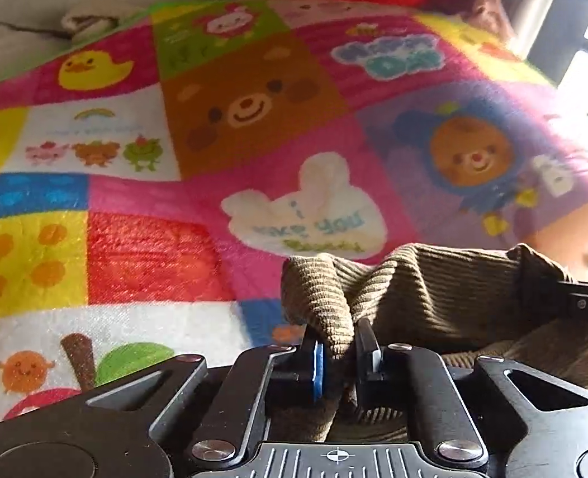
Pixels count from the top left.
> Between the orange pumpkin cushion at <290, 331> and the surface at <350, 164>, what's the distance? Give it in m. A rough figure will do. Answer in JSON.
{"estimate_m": null}
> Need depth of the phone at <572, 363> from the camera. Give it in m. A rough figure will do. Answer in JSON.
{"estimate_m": null}
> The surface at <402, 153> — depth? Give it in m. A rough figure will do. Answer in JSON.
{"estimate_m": 0.40}
